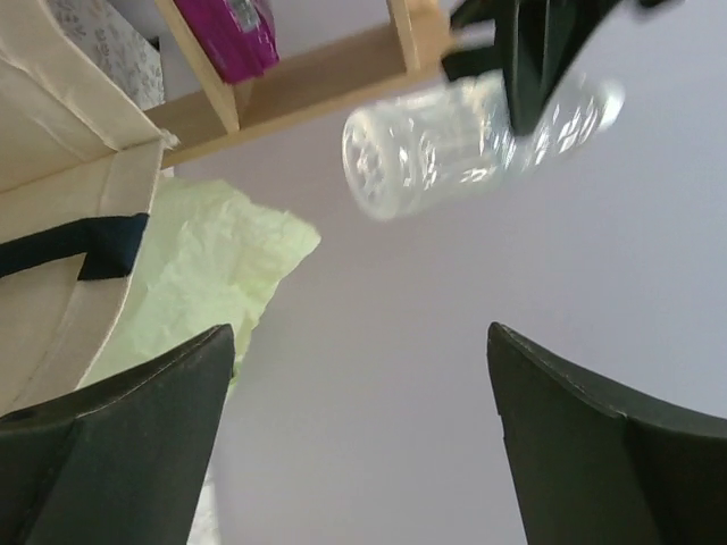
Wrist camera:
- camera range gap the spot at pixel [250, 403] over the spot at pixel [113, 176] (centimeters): 44
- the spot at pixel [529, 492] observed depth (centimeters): 11
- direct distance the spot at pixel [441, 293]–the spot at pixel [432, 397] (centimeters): 15
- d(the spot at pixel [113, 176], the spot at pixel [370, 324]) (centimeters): 47
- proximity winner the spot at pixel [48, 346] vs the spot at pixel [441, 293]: spot at pixel [48, 346]
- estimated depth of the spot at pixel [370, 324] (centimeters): 67
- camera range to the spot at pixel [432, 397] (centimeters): 64
